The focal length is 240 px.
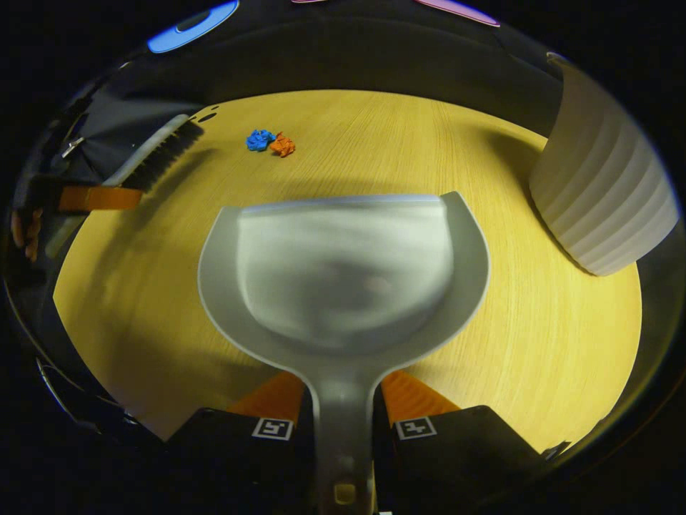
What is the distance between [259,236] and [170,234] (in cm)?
12.6

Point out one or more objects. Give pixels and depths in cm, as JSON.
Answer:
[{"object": "grey plastic dustpan", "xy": [345, 272], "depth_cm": 17.2}]

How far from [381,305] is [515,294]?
0.121m

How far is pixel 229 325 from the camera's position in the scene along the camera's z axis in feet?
0.421

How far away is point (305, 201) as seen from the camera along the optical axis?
0.620 ft

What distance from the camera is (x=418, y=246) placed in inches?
6.85

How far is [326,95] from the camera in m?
0.359

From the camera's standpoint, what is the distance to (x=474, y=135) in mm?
273

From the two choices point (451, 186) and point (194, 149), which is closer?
point (451, 186)

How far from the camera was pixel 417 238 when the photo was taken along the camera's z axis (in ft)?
0.579

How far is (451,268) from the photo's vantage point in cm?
16.1

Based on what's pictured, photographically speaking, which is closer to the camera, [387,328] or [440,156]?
[387,328]

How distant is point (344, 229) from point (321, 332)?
0.306 ft

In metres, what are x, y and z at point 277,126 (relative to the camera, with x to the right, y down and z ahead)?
(-0.103, -0.236, 0.296)

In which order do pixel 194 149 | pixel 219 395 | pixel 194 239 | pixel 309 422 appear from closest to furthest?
pixel 309 422
pixel 219 395
pixel 194 239
pixel 194 149

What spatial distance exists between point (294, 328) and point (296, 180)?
0.546 feet

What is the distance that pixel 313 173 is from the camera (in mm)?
229

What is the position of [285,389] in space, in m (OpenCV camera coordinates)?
(-0.031, 0.079, 0.100)
